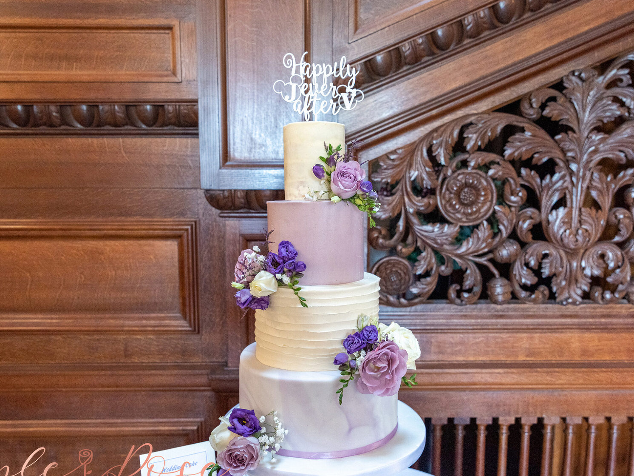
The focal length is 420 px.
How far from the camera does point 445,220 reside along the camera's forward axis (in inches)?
55.8

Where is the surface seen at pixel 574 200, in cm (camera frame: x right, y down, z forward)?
(79, -12, 131)

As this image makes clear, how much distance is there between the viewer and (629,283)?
134 centimetres

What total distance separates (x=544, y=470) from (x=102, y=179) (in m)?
1.69

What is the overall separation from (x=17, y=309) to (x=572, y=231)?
180 centimetres

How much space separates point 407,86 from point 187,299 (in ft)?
3.17

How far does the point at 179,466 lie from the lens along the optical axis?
915mm

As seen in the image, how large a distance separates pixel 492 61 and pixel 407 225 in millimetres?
547

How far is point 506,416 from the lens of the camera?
1.31 meters

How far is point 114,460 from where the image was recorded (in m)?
1.39

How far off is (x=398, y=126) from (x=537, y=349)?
817 mm

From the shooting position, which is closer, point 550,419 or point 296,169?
point 296,169

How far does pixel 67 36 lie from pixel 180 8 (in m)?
0.36

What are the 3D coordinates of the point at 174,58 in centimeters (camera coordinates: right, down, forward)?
(-45, -57, 133)

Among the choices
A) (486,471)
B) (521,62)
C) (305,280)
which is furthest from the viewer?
(486,471)

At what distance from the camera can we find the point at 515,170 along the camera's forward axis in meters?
1.36

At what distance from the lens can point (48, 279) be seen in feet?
4.56

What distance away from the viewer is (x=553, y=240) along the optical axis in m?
1.32

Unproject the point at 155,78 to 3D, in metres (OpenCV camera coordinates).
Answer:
(-0.51, -0.50, 1.33)

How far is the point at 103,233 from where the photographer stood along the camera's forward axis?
1380 mm

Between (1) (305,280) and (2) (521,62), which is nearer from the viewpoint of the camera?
(1) (305,280)

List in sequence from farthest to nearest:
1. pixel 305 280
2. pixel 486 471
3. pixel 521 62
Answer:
pixel 486 471
pixel 521 62
pixel 305 280

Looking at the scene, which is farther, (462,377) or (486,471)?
(486,471)
